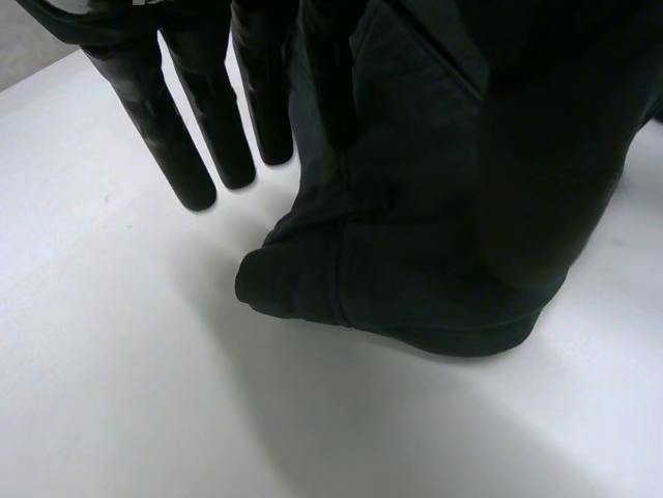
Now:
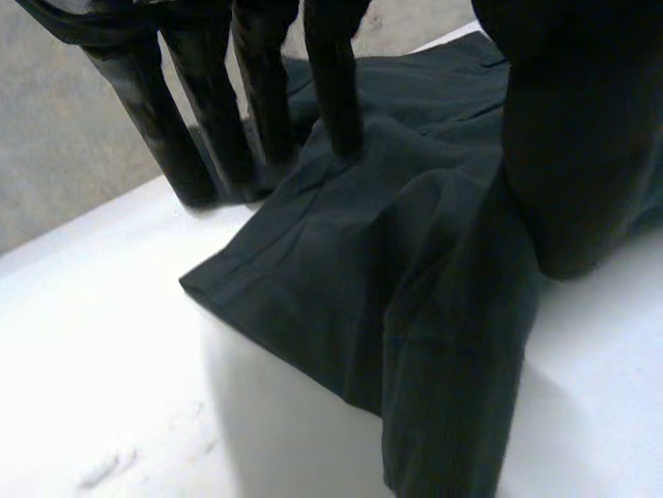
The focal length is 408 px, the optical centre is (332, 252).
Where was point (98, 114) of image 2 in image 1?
out of view
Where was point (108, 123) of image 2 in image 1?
out of view
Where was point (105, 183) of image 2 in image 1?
out of view
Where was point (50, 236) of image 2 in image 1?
out of view
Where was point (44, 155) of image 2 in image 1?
out of view
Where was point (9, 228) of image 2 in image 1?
out of view
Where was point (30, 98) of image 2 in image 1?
out of view
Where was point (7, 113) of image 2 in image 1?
out of view
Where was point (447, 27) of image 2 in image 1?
out of view
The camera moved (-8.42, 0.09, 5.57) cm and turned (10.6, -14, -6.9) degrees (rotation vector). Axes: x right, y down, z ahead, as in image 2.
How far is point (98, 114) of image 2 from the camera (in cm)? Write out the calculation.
Same point in image 1: out of view, so can't triangulate
Depth by eye ≈ 61.1 cm
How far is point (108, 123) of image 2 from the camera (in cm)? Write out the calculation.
Same point in image 1: out of view, so can't triangulate
Depth by eye ≈ 62.0 cm
